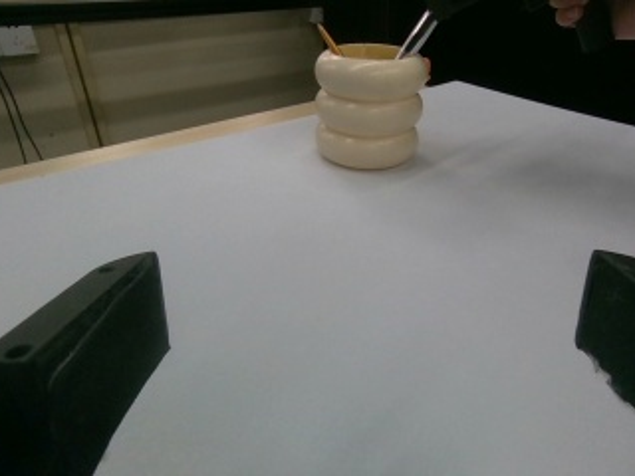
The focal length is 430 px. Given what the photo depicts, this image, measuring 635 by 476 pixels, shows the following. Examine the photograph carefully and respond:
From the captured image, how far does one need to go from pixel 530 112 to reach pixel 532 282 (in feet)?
1.257

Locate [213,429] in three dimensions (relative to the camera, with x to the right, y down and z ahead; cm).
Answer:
(-4.6, 8.4, 19.0)

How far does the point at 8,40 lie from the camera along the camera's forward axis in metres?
1.191

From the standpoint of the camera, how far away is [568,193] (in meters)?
0.375

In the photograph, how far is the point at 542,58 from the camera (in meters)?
0.997

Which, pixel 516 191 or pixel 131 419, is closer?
pixel 131 419

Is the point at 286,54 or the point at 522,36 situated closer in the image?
the point at 522,36

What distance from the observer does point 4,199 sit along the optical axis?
359mm

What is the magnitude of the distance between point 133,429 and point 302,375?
0.079 meters

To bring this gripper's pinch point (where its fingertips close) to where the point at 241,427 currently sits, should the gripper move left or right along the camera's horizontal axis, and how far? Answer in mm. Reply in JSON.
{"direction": "left", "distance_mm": 46}

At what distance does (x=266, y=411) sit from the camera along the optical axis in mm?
197

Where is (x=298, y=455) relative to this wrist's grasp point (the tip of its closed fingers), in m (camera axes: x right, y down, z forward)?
(-0.020, 0.084, 0.067)

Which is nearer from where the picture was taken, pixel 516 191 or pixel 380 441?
pixel 380 441

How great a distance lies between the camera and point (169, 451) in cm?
18.1

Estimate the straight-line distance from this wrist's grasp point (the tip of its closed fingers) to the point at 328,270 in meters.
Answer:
0.170

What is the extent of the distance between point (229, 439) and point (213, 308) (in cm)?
8.5

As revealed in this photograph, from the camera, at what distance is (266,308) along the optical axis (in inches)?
9.98

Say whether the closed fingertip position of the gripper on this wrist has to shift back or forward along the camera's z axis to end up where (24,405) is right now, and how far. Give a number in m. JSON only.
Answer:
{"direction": "back", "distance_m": 0.058}

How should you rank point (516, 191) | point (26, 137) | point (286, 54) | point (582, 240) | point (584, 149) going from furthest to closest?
point (286, 54)
point (26, 137)
point (584, 149)
point (516, 191)
point (582, 240)

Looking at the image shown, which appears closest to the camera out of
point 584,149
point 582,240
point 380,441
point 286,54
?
point 380,441

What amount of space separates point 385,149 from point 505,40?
0.897m

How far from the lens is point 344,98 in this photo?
1.246 ft

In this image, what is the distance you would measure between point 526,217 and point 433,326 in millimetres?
158

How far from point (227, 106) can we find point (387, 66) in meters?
1.467

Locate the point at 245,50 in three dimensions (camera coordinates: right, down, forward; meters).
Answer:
(-0.279, -0.725, 1.667)

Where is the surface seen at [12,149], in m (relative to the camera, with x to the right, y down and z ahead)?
(-0.912, -0.265, 1.302)

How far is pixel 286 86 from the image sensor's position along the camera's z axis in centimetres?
184.9
